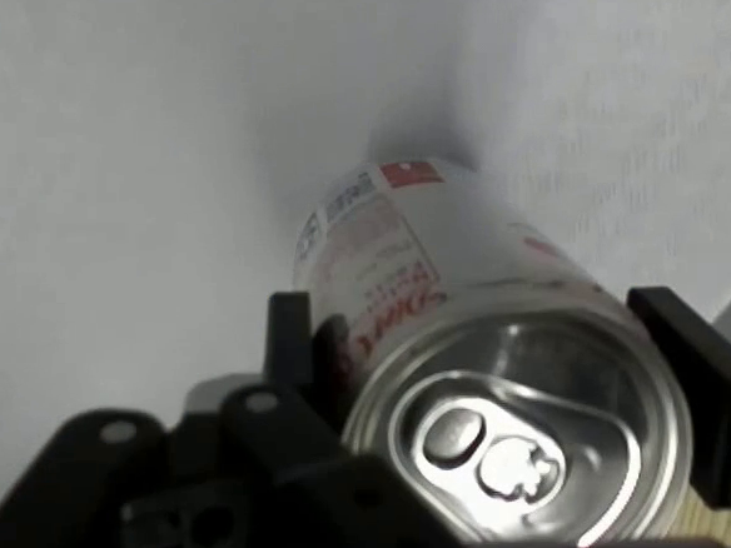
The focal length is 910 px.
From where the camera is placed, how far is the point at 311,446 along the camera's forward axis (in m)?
0.109

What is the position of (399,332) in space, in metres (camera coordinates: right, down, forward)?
(0.005, 0.009, 0.138)

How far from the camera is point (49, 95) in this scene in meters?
0.241

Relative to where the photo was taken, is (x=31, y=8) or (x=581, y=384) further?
(x=31, y=8)

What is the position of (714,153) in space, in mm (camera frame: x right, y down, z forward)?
(93, -33, 251)

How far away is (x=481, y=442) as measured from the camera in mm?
141

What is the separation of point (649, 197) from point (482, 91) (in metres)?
0.055

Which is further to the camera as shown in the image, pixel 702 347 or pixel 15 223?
pixel 15 223

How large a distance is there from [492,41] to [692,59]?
0.170ft

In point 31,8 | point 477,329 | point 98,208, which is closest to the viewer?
point 477,329

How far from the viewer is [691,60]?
24.1 cm

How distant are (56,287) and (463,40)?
13.5 centimetres

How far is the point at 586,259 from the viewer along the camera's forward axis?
26.2 cm

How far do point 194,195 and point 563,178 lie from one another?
10.2cm

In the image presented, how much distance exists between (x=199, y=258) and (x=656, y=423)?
153mm

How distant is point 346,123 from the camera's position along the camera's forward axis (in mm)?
245

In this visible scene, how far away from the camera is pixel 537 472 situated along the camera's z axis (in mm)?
143

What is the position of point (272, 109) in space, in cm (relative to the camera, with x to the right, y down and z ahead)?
(-2.5, -4.4, 24.4)

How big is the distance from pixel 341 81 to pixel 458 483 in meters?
0.130

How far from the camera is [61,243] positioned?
0.846ft

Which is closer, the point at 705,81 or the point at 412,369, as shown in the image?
the point at 412,369

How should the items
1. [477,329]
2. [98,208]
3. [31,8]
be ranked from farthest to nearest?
1. [98,208]
2. [31,8]
3. [477,329]

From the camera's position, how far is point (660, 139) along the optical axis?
249 mm
